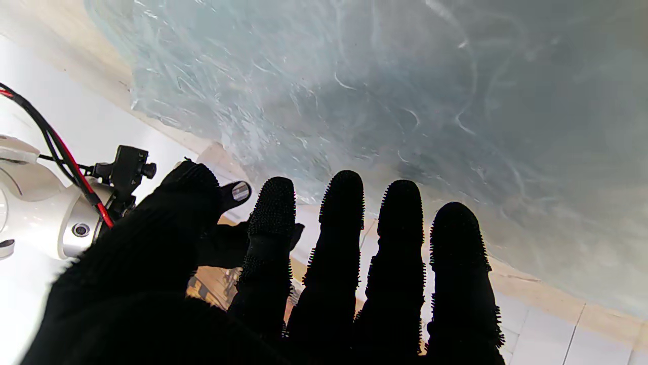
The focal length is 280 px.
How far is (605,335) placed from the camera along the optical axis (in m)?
0.307

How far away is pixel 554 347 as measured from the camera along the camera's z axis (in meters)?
0.343

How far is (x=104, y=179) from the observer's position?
0.874ft

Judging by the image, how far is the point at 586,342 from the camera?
1.067 feet

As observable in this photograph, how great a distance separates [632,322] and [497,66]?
282 mm

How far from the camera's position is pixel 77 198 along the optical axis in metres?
0.237

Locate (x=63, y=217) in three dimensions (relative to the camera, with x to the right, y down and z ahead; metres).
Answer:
(-0.214, 0.021, 0.231)

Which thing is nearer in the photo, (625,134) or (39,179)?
(625,134)

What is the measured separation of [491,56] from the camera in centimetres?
6.6

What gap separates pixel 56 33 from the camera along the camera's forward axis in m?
0.294

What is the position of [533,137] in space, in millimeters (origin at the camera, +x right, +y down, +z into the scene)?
(64, -16, 82)

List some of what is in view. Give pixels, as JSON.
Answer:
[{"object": "film", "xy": [405, 102]}]

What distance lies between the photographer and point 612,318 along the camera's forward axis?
0.228 m

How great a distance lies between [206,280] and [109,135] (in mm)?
527

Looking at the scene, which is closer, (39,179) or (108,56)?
(39,179)

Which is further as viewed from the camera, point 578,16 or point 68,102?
point 68,102

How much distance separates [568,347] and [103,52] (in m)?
0.619

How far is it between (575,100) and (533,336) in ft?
1.405
